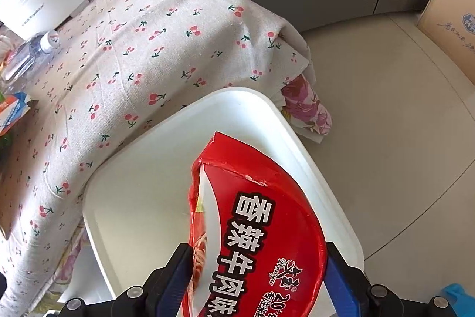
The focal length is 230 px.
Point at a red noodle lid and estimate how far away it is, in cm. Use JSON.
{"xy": [256, 235], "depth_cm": 9.5}
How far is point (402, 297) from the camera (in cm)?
38.9
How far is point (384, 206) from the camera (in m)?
0.42
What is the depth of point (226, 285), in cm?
9.7
